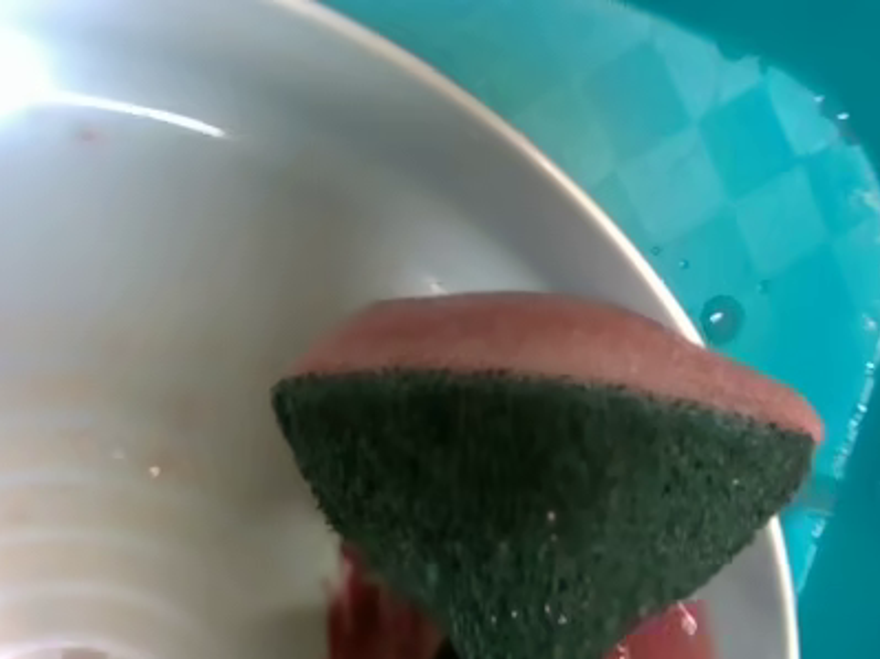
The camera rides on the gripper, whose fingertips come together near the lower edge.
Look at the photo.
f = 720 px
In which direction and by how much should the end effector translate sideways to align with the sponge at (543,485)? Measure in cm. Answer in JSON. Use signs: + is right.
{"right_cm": 0.3}
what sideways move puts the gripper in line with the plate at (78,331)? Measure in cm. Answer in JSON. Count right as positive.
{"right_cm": -5.1}
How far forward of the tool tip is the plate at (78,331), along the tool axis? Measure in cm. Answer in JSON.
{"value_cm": 0.6}
